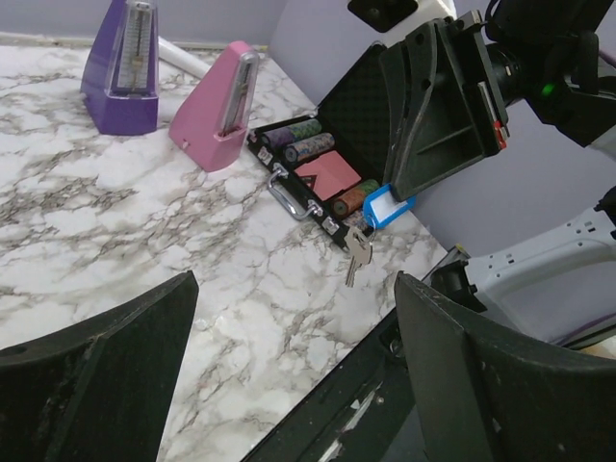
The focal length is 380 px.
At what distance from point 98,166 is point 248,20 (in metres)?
0.605

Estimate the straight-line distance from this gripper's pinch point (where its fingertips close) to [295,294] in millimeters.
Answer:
448

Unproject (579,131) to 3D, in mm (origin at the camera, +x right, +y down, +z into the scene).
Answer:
(234, -91, 324)

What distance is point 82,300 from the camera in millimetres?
432

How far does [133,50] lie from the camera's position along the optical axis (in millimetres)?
528

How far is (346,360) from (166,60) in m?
0.679

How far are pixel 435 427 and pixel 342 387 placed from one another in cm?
46.2

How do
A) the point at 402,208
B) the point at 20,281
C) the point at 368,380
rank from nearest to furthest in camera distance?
1. the point at 402,208
2. the point at 20,281
3. the point at 368,380

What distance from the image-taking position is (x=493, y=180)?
2.671ft

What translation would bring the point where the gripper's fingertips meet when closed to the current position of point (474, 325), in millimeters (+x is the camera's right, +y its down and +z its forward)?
(47, 4, -57)

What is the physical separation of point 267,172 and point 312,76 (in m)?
0.422

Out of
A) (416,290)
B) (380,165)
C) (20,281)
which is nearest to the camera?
(416,290)

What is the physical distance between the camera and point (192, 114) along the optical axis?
613 millimetres

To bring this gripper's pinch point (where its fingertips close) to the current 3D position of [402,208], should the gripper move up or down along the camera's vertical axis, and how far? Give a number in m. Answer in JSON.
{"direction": "up", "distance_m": 0.037}

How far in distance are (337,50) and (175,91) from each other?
428 millimetres

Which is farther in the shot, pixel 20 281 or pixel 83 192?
pixel 83 192

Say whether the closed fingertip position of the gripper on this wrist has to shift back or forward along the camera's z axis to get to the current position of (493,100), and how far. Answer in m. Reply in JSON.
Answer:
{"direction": "forward", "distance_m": 0.110}

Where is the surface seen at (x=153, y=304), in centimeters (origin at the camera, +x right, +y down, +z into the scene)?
(-4.6, 2.0, 11.0)

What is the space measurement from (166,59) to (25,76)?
26.3 centimetres

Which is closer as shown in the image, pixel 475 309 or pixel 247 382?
pixel 247 382

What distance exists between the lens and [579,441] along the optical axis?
0.053 m

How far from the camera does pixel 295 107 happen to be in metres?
0.922

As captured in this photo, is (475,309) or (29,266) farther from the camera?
(475,309)

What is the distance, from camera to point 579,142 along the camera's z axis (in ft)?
1.109

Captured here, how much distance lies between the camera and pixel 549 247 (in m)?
0.500

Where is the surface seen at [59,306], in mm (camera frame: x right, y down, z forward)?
(-281, 79, 417)

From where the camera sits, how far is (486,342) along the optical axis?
8.1 centimetres
